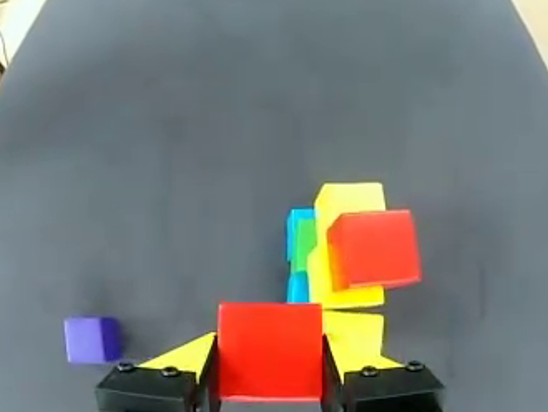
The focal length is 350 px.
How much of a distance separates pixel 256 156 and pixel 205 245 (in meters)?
0.079

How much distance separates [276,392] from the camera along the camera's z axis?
0.088m

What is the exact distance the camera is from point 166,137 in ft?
0.903

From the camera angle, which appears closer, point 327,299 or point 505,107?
point 327,299

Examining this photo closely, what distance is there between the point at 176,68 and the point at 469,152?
280 mm

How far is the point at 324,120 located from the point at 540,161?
0.237 m

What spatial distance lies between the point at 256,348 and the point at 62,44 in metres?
0.390

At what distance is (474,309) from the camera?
0.237 metres

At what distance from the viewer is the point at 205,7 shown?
1.089 ft

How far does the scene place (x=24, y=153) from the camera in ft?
0.874

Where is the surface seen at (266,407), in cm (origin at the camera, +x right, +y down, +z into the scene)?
(-0.6, 13.7, 21.0)

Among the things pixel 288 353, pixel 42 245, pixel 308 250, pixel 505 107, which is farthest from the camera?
pixel 505 107

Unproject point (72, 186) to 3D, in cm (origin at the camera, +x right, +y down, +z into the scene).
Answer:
(-16.7, -1.6, 25.8)

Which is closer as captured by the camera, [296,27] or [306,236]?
[306,236]

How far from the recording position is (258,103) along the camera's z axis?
0.290m

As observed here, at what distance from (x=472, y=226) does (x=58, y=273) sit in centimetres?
33.6

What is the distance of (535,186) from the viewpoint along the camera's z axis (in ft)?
0.911

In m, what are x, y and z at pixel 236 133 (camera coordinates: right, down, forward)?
(-0.030, -0.058, 0.279)

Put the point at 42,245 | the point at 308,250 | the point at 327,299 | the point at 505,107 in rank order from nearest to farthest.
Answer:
the point at 327,299 → the point at 308,250 → the point at 42,245 → the point at 505,107

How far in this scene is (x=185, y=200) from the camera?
0.258 metres

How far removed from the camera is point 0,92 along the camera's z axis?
0.953ft

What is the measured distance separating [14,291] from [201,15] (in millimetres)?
319

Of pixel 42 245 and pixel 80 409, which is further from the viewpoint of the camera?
pixel 42 245
